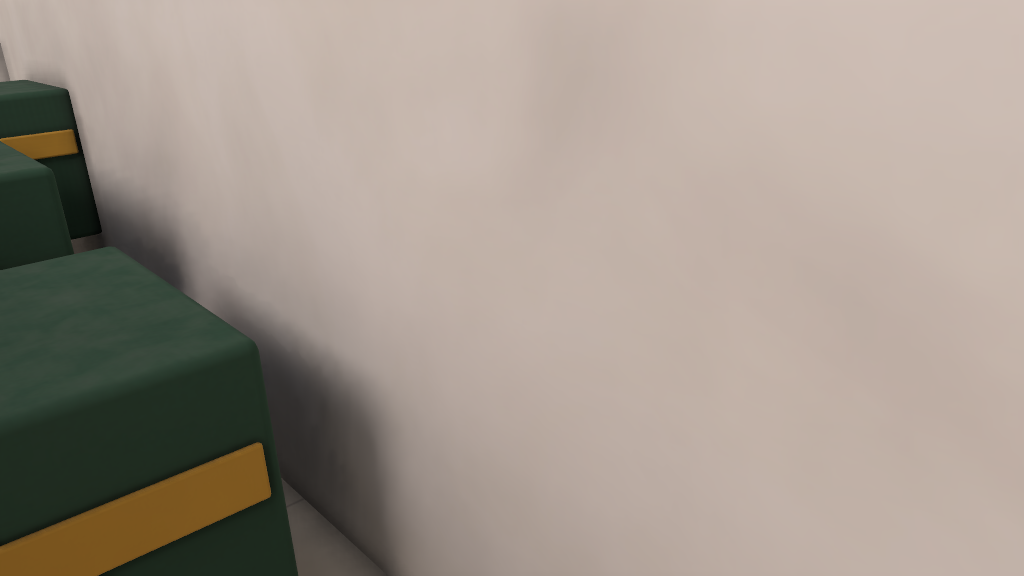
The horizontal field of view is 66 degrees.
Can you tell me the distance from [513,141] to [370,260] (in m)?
0.253

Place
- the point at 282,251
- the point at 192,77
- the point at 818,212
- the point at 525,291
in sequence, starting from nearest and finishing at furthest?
the point at 818,212
the point at 525,291
the point at 282,251
the point at 192,77

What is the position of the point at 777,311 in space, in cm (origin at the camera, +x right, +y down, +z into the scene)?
(14.1, 1.2, 41.6)

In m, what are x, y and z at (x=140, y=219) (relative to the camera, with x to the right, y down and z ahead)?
(-0.619, -0.114, 1.306)

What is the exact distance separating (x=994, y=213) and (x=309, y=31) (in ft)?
1.911

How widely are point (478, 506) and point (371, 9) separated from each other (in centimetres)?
43.7

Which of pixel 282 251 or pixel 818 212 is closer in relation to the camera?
pixel 818 212

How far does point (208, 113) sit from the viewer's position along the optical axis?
3.121 ft

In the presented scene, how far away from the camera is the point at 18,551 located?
579 millimetres

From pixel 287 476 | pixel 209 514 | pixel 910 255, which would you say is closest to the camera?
pixel 910 255

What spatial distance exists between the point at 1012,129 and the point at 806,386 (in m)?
0.161

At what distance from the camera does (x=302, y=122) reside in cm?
77.1

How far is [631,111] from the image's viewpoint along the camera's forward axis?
455 mm

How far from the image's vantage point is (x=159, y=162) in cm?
114.7

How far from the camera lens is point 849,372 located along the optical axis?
394 millimetres

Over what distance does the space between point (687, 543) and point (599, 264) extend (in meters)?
0.193

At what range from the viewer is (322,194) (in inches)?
30.70

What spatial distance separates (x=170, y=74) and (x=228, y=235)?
0.729 ft

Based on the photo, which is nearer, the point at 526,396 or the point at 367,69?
the point at 526,396

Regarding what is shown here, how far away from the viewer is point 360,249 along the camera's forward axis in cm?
75.0

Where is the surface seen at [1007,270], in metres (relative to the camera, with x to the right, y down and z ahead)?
(0.206, -0.007, 0.326)

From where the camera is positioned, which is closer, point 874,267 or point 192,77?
point 874,267

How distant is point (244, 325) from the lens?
3.468ft
